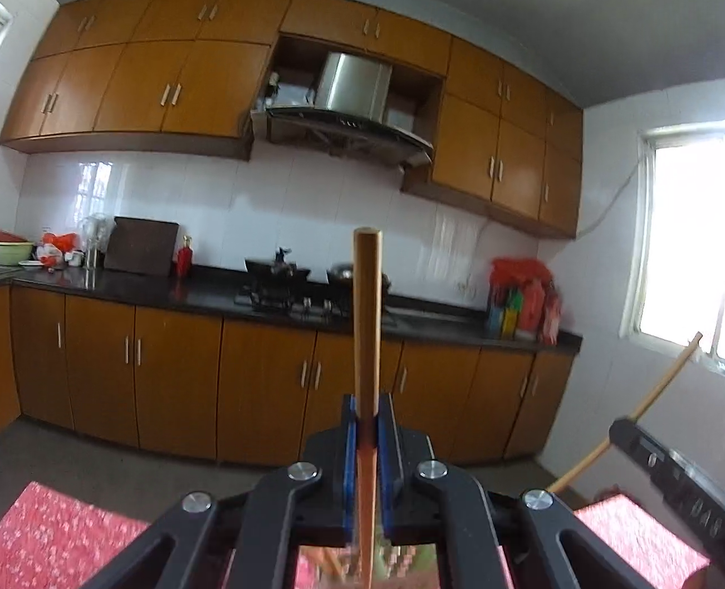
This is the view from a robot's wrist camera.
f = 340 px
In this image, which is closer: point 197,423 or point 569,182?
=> point 197,423
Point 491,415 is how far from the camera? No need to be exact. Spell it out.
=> one hundred sixty-five centimetres
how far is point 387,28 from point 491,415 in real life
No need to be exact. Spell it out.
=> two hundred sixteen centimetres
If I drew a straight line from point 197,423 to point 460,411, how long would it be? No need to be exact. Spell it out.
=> one hundred twenty-four centimetres
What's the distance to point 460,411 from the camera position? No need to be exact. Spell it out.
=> one hundred fifty-nine centimetres
